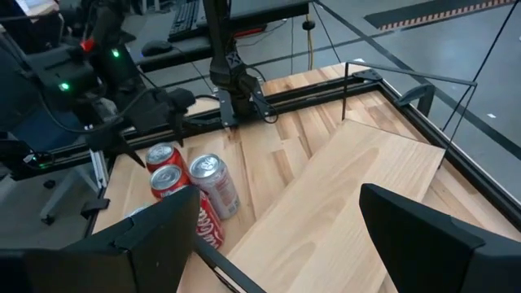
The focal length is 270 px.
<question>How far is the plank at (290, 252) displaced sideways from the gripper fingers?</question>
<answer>It comes to 0.04 metres right.</answer>
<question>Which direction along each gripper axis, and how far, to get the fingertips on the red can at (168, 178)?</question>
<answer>Move the gripper 0.16 metres left, 0.14 metres down and 0.29 metres forward.</answer>
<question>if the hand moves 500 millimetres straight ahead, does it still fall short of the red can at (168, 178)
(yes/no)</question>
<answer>No</answer>
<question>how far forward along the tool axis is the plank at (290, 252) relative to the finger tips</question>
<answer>0.22 metres or so.</answer>
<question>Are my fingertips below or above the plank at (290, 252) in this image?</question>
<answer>In the image, the fingertips are above the plank at (290, 252).</answer>
